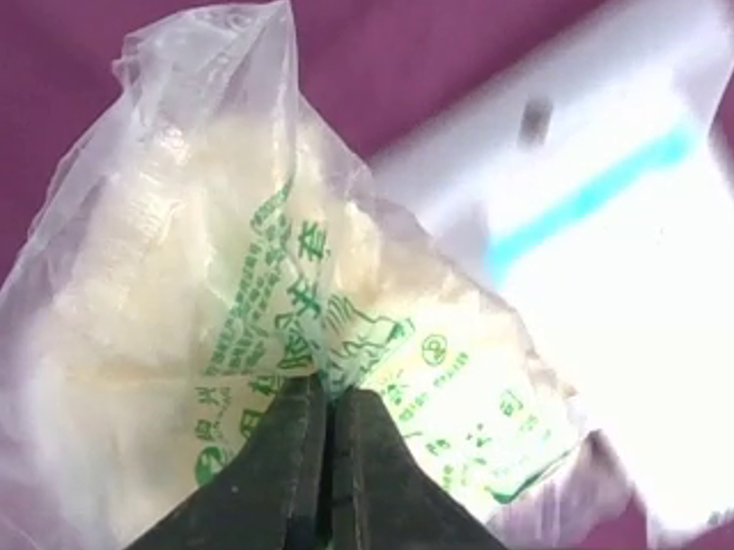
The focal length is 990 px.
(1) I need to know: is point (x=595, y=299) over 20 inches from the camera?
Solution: nope
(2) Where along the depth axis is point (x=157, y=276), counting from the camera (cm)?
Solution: 14.5 centimetres
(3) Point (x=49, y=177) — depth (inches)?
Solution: 12.0 inches
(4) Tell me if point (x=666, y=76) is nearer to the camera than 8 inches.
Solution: nope
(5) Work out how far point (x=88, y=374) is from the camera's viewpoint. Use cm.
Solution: 14.6 centimetres
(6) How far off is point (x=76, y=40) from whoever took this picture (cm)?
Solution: 28.8 centimetres
